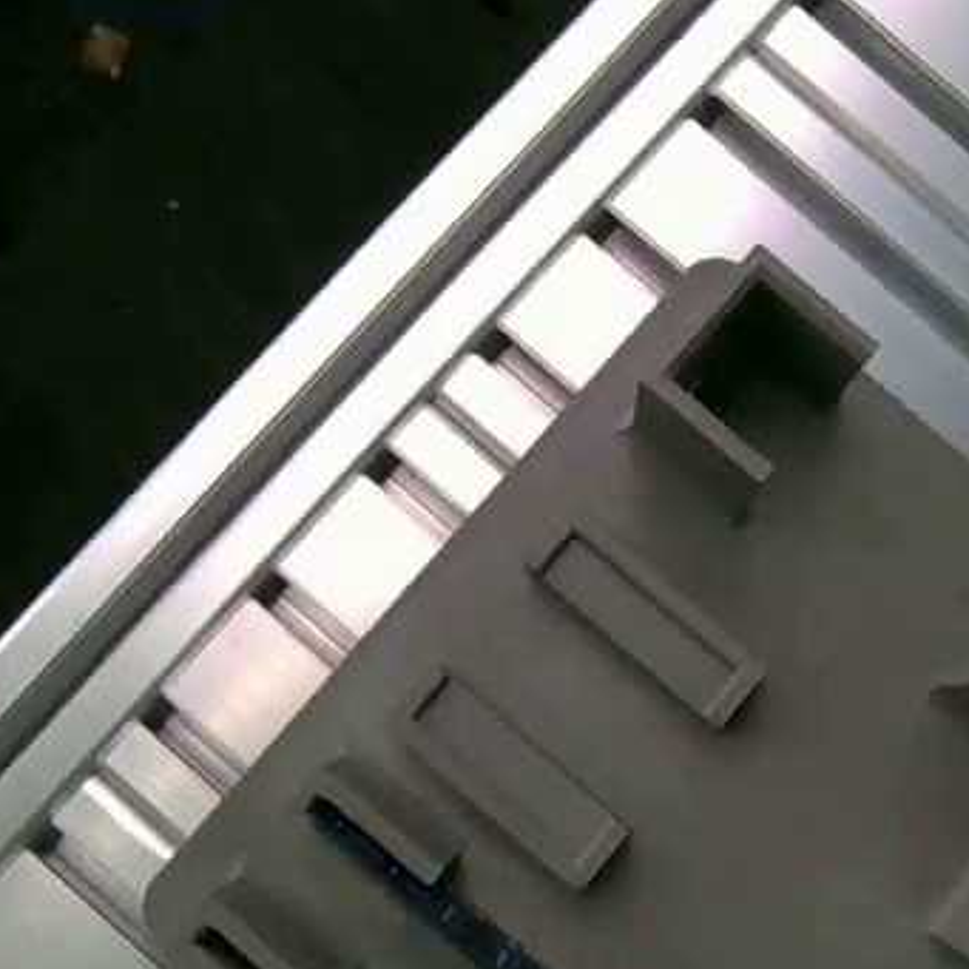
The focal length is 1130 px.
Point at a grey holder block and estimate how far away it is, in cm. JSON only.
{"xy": [615, 589], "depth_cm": 25.3}
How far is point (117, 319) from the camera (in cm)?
106.8
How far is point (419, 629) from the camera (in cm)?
26.1
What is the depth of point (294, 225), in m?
1.076
